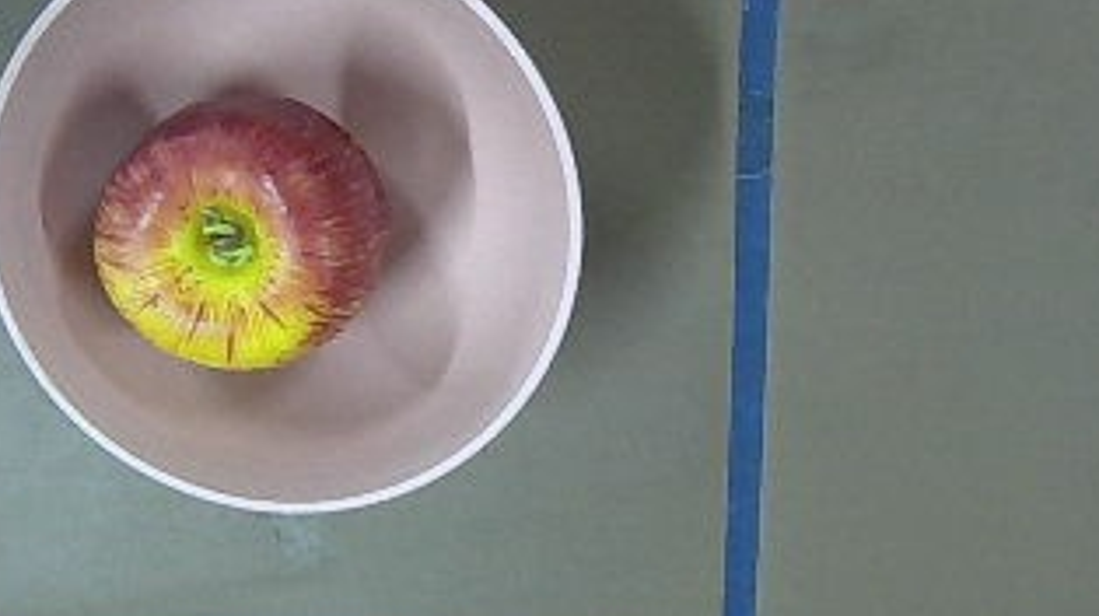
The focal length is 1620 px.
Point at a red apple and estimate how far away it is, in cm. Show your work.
Location: (243, 225)
Edge pixels: (141, 334), (344, 131)
Size in the image = √((344 − 141)² + (334 − 131)²) = 287 px
True size ≈ 7.3 cm
Distance from the camera = focal length × true size / size in the image = 1620 × 7.3 / 287 = 41.2 cm
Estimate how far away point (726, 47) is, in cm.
45.0
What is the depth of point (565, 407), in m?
0.481
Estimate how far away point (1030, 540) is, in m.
0.487
